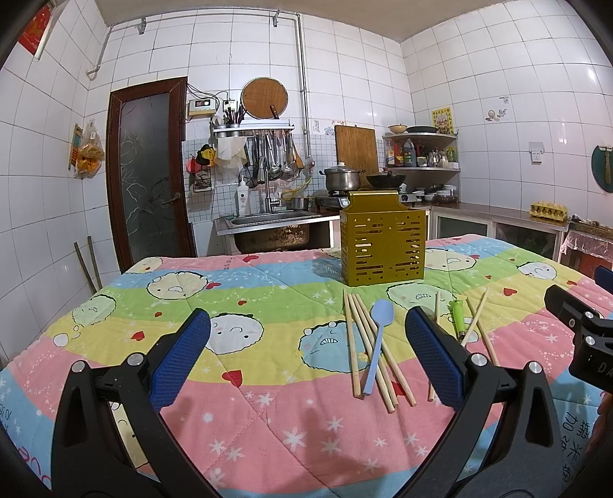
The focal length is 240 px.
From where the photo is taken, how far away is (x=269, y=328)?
0.972ft

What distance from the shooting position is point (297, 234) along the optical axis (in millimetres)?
1341

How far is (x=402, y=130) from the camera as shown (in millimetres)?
1896

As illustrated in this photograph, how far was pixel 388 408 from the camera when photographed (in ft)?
0.509

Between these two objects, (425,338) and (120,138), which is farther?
(120,138)

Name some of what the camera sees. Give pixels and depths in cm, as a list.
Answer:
- pale blue plastic spoon (377, 340): 24.0 cm
- empty-looking slotted gold utensil holder (383, 245): 39.9 cm

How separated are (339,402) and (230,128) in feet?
5.452

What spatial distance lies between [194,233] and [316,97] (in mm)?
1469

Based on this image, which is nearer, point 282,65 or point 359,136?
point 282,65

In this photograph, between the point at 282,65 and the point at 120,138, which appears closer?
the point at 120,138

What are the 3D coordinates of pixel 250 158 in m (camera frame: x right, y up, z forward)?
(-0.397, 0.608, 1.578)

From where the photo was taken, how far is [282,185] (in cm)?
172.0

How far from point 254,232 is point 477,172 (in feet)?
6.444

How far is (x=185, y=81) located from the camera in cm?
128.5

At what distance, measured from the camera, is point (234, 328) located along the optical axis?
0.294 metres

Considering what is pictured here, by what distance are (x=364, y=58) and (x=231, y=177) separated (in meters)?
1.812

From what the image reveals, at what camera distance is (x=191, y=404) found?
0.162m

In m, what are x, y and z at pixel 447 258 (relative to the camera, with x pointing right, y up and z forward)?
(0.320, -0.032, 0.471)
